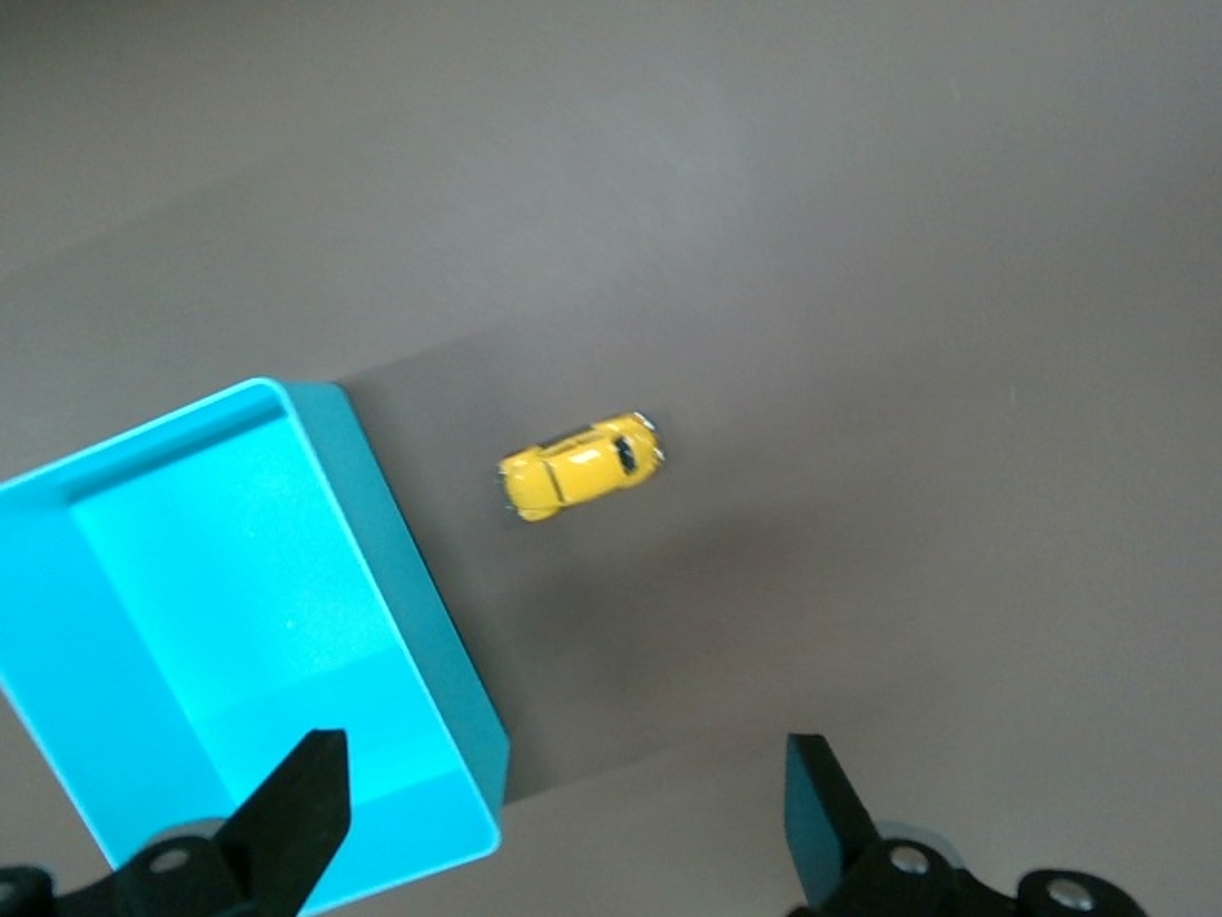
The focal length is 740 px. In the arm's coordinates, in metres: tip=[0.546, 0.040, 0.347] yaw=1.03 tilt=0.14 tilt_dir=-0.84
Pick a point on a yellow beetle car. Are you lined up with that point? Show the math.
Yellow beetle car: at (613, 453)
Where the gripper would land: (619, 464)
Error right in the image ≈ -0.003 m
Error up in the image ≈ 0.007 m
Image right, in the arm's axes = (cos(yaw), sin(yaw)) = (cos(1.03), sin(1.03)) = (0.515, 0.857)
Image up, in the arm's axes = (-sin(yaw), cos(yaw)) = (-0.857, 0.515)
Move = error right × image right + error up × image up = -0.003 × (0.515, 0.857) + 0.007 × (-0.857, 0.515) = (-0.008, 0.001) m
New position = tip + move = (0.546, 0.040) + (-0.008, 0.001) = (0.538, 0.041) m
Length of the move = √((-0.008)² + 0.001²) = 0.008 m
Lined up (within 0.02 m)? 0.008 < 0.02, so yes
